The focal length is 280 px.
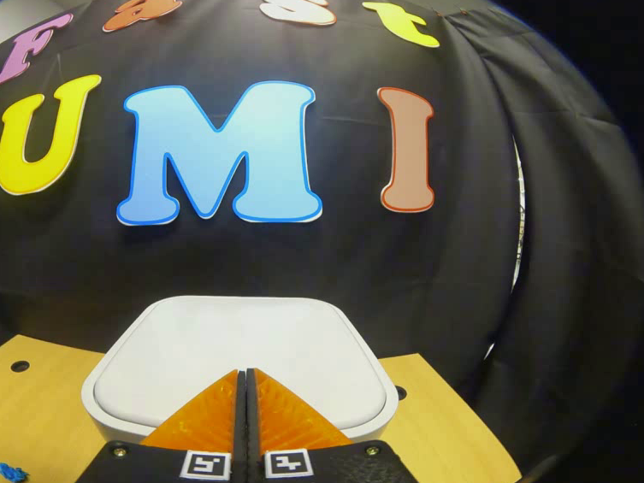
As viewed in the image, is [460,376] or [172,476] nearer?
[172,476]

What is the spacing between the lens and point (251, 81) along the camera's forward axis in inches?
15.42

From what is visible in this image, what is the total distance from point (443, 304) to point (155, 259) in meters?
0.62

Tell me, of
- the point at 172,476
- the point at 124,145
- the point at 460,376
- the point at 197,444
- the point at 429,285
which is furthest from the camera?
the point at 460,376

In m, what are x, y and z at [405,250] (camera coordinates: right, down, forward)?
(0.170, 0.015, 0.552)

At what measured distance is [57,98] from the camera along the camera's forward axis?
11.63 inches

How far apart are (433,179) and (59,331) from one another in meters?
0.88

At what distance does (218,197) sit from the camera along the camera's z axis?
1.301ft

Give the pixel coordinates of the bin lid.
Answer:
(241, 350)

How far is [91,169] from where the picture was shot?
0.35m

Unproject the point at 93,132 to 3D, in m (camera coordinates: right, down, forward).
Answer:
(-0.363, -0.241, 0.337)

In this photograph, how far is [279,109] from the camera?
40.1 cm

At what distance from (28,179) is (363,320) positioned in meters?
0.76

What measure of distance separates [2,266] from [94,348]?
326 mm

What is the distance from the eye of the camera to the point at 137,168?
0.36 m

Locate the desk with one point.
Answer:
[18, 426]

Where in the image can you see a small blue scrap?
(12, 473)

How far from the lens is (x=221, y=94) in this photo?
38.3 centimetres

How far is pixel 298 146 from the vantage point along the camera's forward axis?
41.5 centimetres

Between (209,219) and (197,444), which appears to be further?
(209,219)
